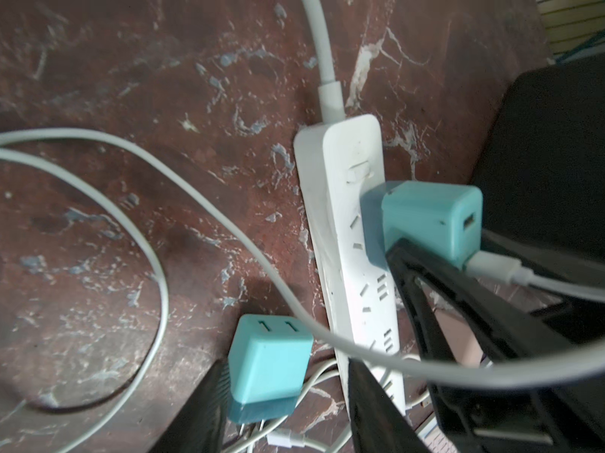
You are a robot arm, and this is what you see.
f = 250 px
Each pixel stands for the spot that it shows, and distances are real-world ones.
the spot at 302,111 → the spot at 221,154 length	50 mm
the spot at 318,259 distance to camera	159 mm
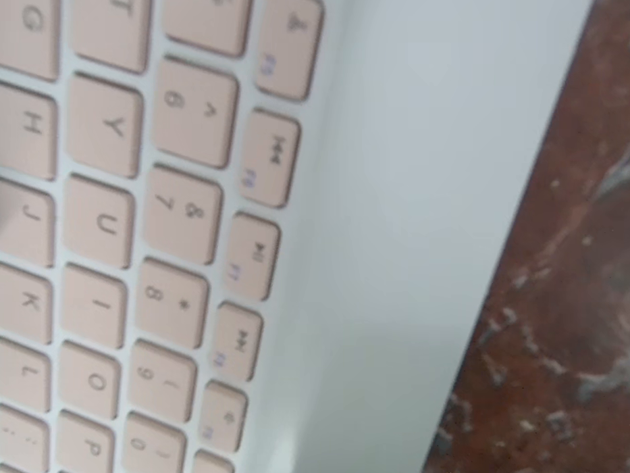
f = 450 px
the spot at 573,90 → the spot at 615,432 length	56 mm
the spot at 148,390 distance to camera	97 mm
